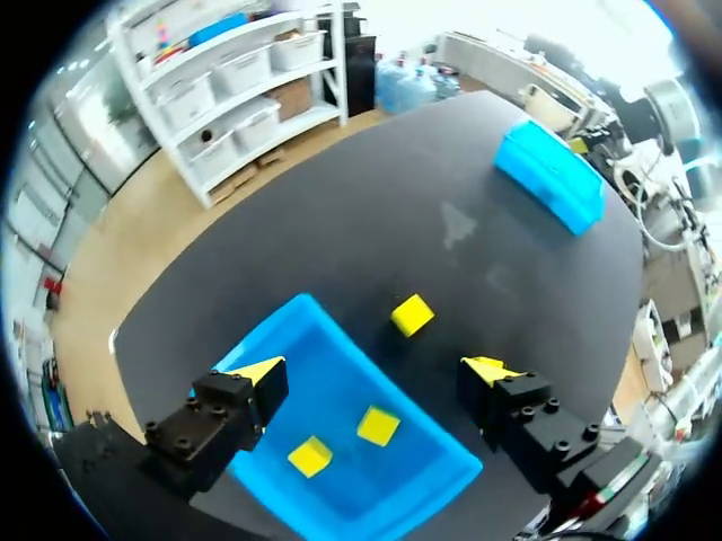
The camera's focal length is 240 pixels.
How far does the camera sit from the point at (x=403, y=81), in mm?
1231 mm
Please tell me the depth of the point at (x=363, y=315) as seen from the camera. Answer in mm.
263 mm
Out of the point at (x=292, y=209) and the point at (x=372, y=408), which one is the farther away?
the point at (x=292, y=209)
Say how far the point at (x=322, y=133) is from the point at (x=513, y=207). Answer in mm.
1581 mm
